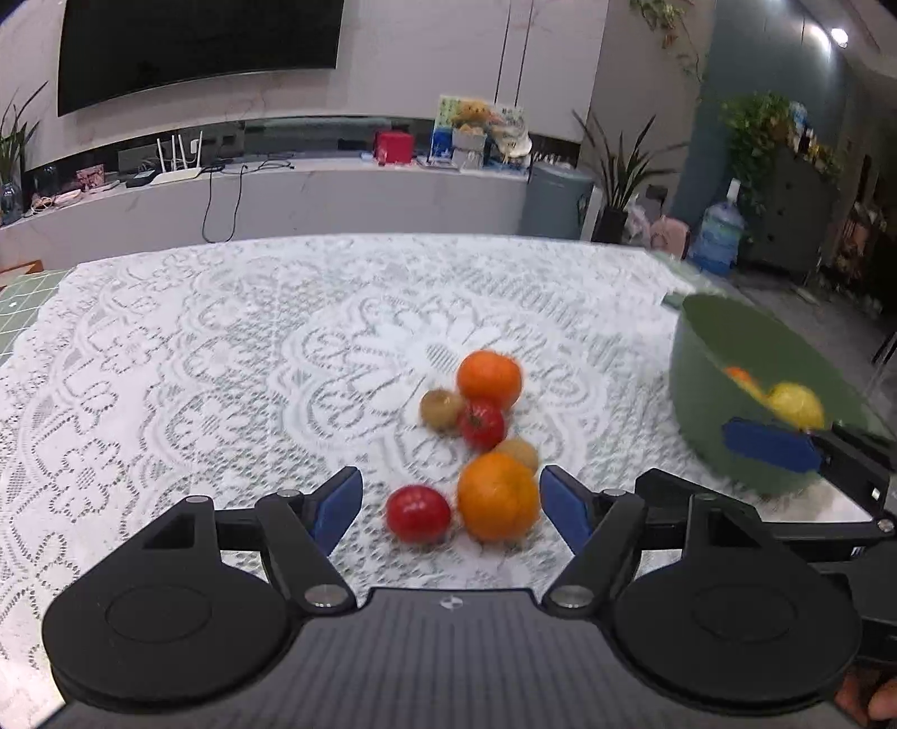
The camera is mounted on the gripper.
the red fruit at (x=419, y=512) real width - 3.2 cm
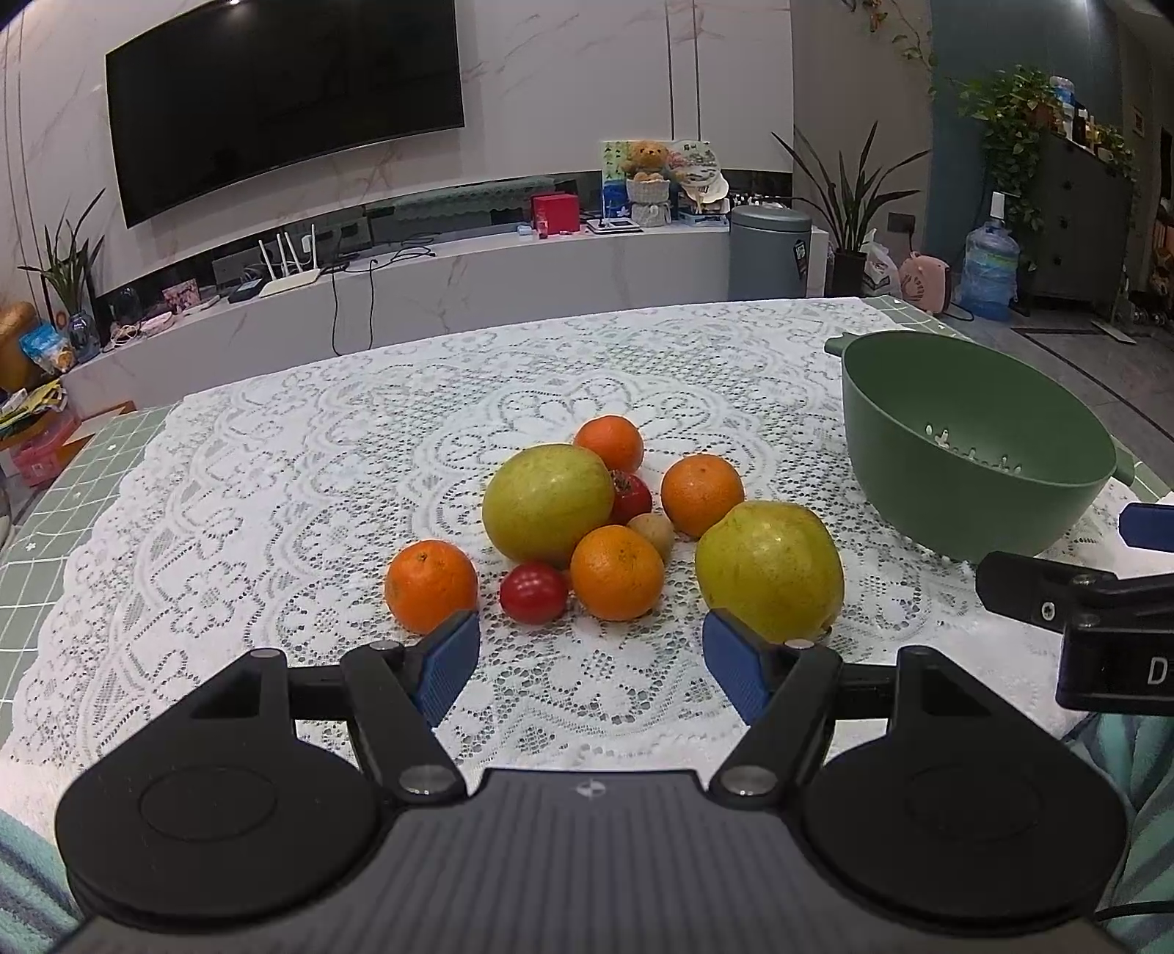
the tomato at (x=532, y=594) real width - 3.2 cm
